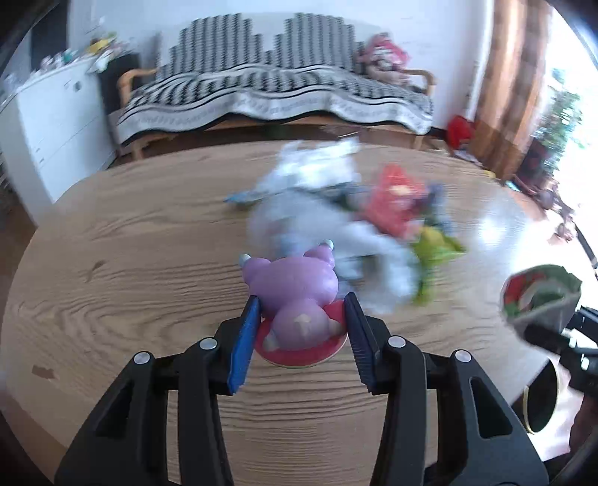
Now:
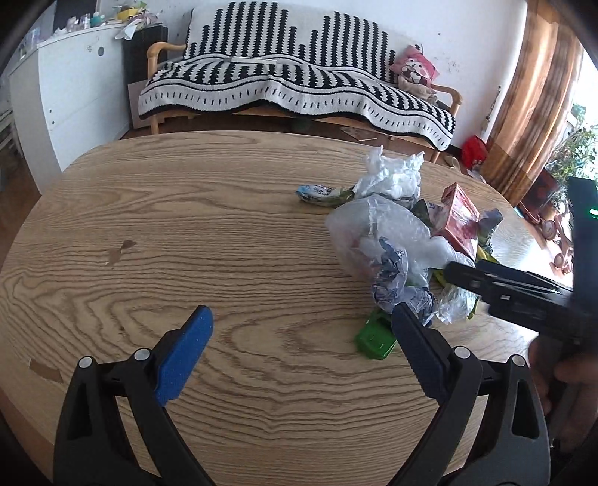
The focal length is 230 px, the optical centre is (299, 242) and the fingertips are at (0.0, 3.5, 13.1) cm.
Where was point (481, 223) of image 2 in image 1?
[425, 201]
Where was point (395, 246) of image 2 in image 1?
[301, 238]
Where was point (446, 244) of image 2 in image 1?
[363, 229]
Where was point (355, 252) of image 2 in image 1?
[267, 248]
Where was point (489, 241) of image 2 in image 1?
[442, 219]
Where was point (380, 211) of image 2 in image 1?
[285, 205]
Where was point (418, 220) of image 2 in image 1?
[333, 208]
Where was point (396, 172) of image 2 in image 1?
[309, 164]
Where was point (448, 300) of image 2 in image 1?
[378, 287]
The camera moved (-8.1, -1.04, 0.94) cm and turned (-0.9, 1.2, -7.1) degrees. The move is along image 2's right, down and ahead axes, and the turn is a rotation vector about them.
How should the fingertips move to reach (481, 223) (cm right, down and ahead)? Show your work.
Match in image 1: (425, 201)
Lens distortion: too large to triangulate
Depth by eye ≈ 21.6 cm
Right of the camera ≈ 22.1 cm
Down from the camera ≈ -2.4 cm
Offset = (right, down, depth) - fingertips = (22.1, -2.4, 21.6) - (0.0, 3.5, 13.1) = (22.1, -5.9, 8.5) cm
Is that point where the fingertips would close? no
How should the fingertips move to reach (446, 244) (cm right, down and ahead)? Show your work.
Match in image 1: (363, 229)
Lens distortion: too large to triangulate
Depth by eye ≈ 18.0 cm
Right of the camera ≈ 13.4 cm
Down from the camera ≈ 0.2 cm
Offset = (right, down, depth) - fingertips = (13.4, 0.2, 18.0) - (0.0, 3.5, 13.1) = (13.4, -3.3, 4.9) cm
Is that point where the fingertips would close? no
